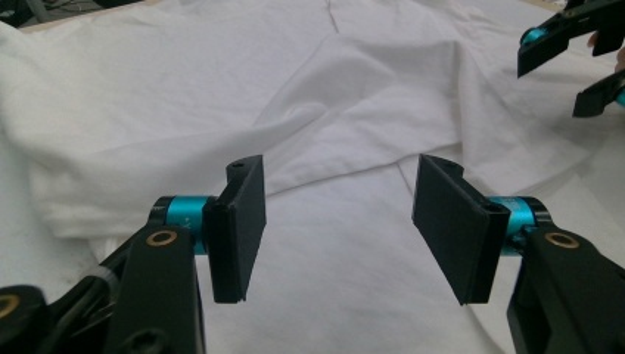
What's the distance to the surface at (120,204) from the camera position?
0.182 m
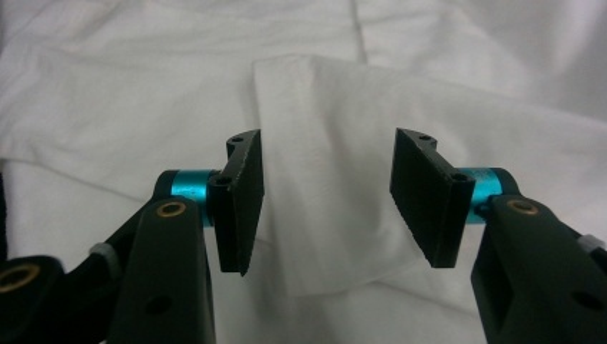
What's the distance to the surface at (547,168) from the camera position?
0.129 m
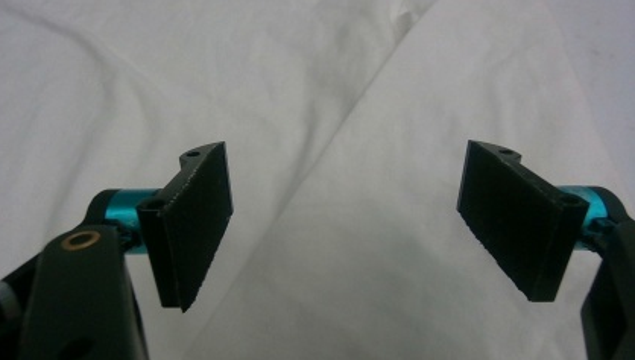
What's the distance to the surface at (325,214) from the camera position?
0.127 m
